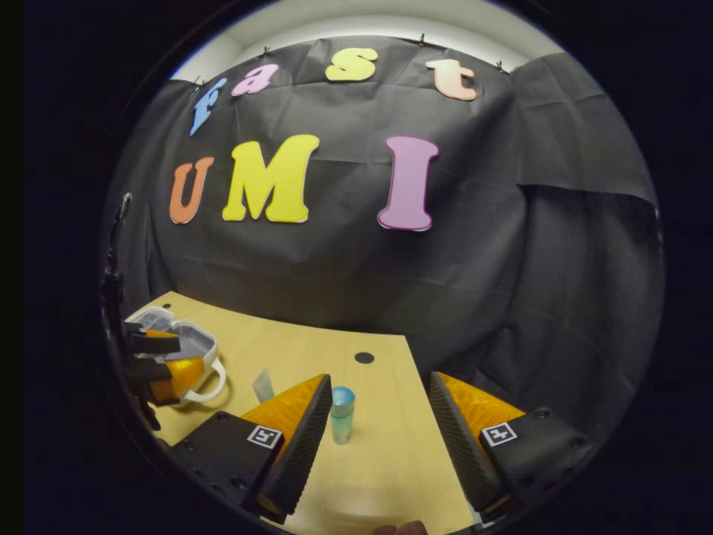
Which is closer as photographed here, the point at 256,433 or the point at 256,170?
the point at 256,433

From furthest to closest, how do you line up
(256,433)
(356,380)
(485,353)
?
(485,353) > (356,380) > (256,433)

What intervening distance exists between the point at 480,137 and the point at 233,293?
1.093 metres

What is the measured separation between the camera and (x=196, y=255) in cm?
82.0

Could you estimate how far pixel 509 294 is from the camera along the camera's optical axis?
772 mm

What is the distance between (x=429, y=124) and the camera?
2.183 ft

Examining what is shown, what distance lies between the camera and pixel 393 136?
0.688 m

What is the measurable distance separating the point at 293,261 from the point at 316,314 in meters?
0.224

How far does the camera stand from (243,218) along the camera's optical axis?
2.554 ft

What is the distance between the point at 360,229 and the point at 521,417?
2.355ft

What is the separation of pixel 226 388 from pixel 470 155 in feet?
3.439

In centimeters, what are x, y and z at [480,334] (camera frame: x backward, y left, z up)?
(-80.5, -46.6, -27.7)

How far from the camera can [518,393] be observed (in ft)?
2.040

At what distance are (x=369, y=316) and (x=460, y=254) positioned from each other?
39.0cm

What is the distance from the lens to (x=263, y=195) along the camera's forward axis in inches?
29.82

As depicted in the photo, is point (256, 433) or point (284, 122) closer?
point (256, 433)

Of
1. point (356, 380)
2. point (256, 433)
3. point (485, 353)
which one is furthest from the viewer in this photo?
point (485, 353)

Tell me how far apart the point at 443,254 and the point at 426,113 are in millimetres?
569

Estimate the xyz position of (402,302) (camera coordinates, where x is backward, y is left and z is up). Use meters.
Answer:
(-0.794, -0.155, -0.128)

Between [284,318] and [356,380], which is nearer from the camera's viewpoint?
[356,380]

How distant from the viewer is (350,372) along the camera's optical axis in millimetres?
594

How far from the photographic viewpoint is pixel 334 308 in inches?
32.15

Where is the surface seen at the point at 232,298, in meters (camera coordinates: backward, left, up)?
(-0.836, 0.475, -0.120)
